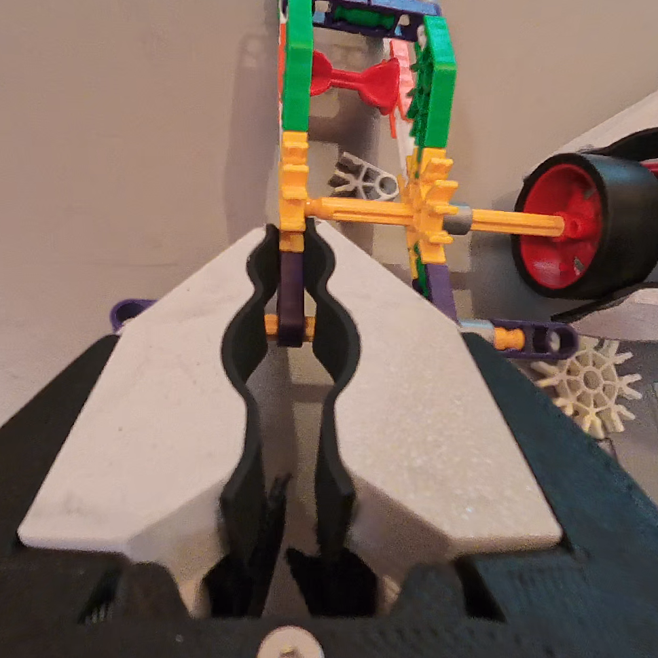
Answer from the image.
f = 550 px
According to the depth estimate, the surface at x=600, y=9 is 22.8 cm from the camera.
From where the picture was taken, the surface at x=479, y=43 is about 21.2 cm away.
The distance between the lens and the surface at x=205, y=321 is 9.7 cm.
